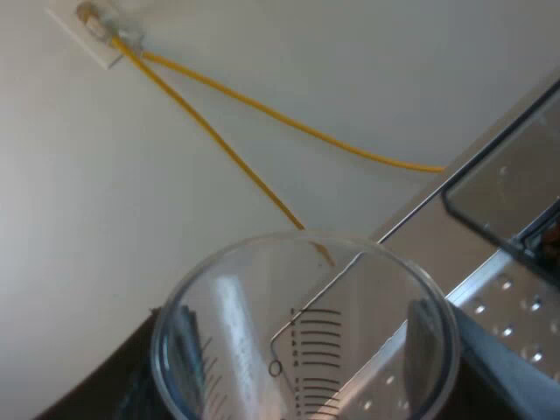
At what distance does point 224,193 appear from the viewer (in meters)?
1.006

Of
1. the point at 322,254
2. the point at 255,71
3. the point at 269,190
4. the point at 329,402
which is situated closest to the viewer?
the point at 322,254

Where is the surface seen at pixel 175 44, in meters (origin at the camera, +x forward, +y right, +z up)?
(0.848, -0.177, 0.285)

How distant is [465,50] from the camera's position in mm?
1001

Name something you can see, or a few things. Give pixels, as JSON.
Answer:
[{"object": "measuring glass", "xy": [306, 324]}]

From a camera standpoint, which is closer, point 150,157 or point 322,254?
point 322,254

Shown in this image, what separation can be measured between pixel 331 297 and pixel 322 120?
0.895 meters

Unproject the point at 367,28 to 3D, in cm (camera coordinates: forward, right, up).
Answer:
(93.6, 14.0, 34.2)

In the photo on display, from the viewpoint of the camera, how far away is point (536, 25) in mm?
1017

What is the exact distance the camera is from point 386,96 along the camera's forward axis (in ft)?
3.309

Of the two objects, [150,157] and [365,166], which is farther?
[365,166]

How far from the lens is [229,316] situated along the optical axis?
0.119 meters

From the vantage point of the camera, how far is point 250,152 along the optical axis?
0.981 m

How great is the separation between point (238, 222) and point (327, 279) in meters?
0.929

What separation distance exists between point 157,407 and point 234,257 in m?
0.035

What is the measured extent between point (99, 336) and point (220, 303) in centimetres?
103.4

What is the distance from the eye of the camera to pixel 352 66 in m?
0.961

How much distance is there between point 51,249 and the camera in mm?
947
